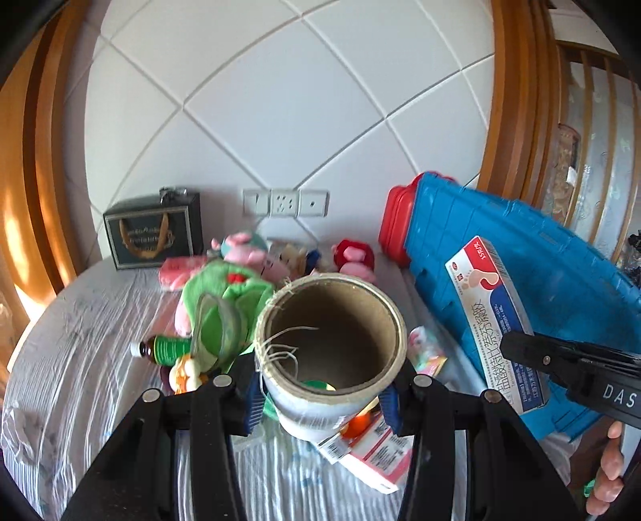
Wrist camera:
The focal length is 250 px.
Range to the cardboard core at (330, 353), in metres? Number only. 0.118
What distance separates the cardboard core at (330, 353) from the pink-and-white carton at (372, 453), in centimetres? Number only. 22.1
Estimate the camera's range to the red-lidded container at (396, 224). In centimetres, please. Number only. 67.9
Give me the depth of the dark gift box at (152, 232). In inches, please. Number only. 20.8
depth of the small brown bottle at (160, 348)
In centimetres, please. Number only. 30.7
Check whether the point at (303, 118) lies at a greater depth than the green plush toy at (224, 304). Yes
